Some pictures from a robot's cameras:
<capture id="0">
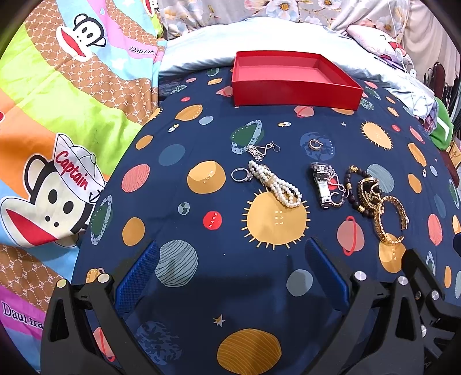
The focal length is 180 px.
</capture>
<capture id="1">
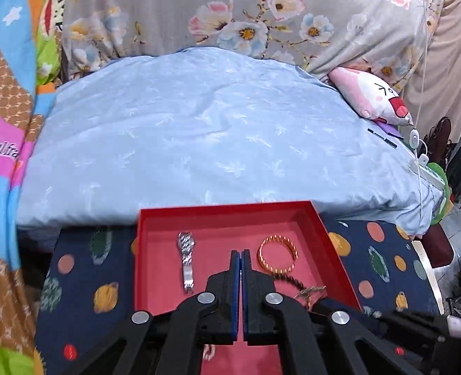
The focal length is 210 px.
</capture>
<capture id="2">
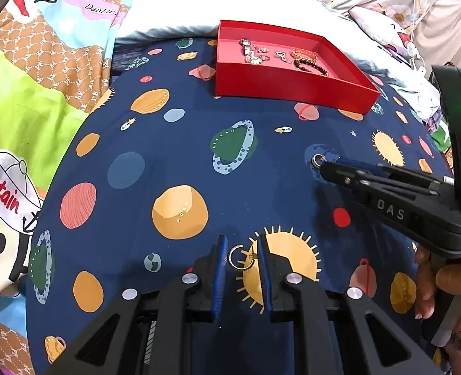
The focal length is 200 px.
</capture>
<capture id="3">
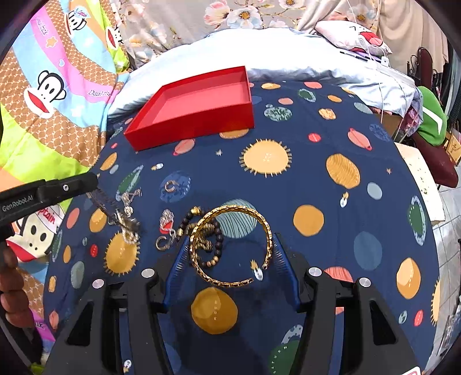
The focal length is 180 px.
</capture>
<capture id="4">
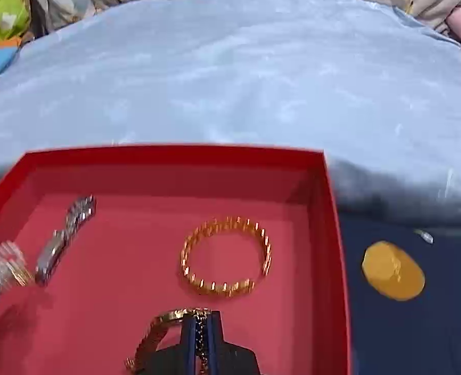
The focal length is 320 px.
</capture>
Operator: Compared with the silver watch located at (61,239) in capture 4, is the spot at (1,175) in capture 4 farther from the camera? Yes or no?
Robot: Yes
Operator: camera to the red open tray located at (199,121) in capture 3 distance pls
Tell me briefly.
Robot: Its depth is about 267 mm.
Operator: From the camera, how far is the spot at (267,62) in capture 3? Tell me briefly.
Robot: 407 mm, roughly.
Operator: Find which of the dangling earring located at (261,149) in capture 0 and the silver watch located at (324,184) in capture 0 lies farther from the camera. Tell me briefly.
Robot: The more distant is the dangling earring.
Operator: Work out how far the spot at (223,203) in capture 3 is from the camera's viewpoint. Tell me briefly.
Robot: Depth: 211 mm.
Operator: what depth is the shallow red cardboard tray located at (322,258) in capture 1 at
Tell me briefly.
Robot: Somewhere near 262 mm.
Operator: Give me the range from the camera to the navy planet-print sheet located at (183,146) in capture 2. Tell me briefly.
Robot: It's roughly 190 mm from the lens.
